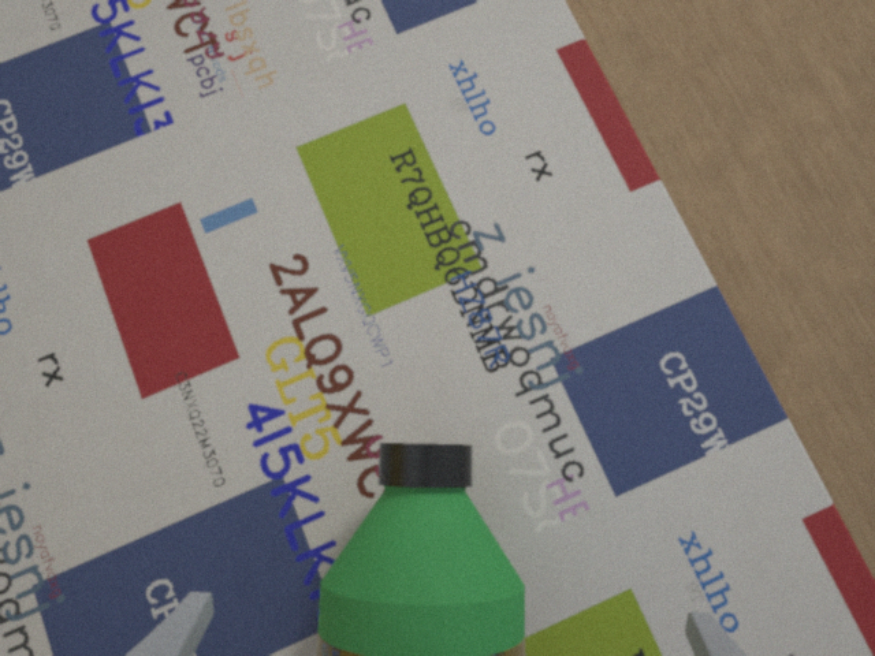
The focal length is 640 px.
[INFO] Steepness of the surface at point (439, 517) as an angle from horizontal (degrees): 38
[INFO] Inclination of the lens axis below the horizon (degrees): 79
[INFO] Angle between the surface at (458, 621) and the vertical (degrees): 69
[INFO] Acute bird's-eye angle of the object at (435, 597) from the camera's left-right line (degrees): 89
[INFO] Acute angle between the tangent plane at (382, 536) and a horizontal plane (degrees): 47
